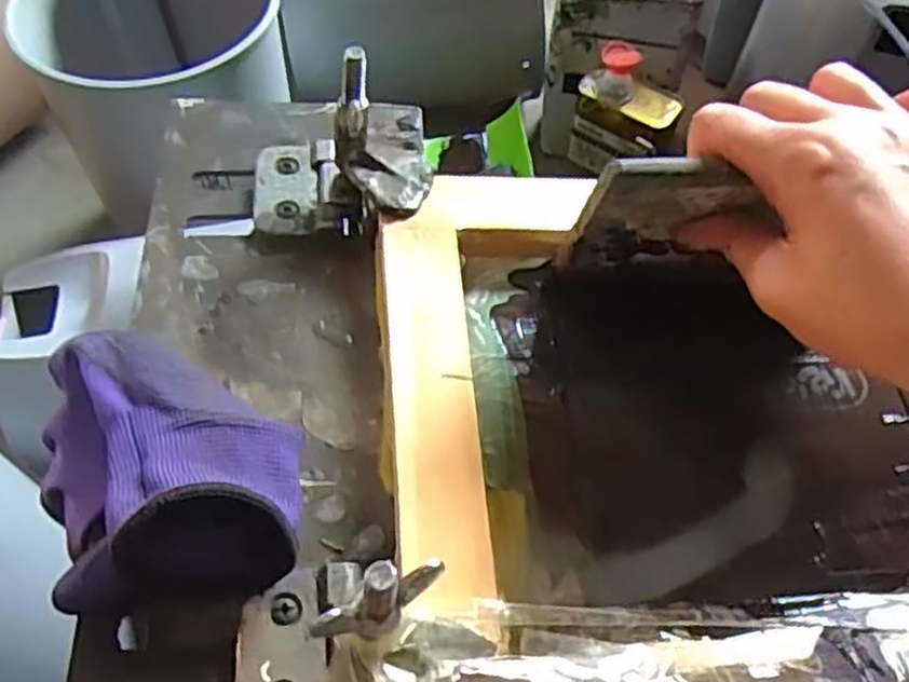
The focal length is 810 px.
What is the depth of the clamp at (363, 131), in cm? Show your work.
Opposite edges: (350, 46), (350, 235)
Real span ~ 8.9 cm
Span in pixels = 235 - 46 = 189 px
Depth = focal length * real span / span in pixels = 810 * 8.9 / 189 = 38.1 cm
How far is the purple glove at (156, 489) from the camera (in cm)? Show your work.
Opposite edges: (117, 330), (117, 611)
Real span ~ 10.7 cm
Span in pixels = 611 - 330 = 281 px
Depth = focal length * real span / span in pixels = 810 * 10.7 / 281 = 30.8 cm
